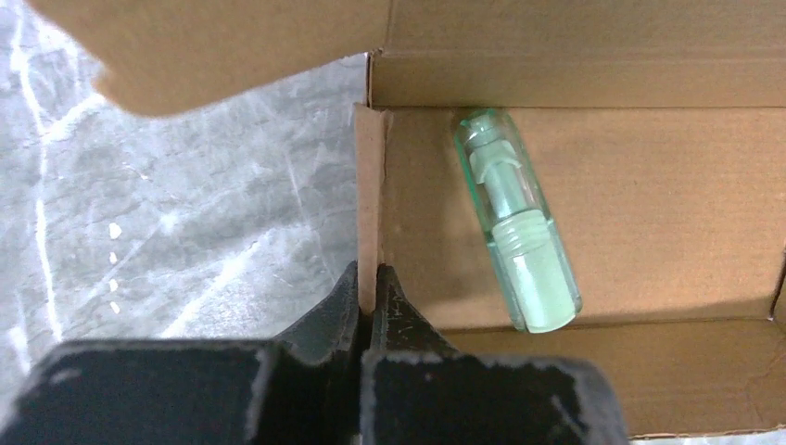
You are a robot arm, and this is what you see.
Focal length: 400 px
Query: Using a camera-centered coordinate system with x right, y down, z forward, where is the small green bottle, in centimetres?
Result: (5.0, 1.6, 14.0)
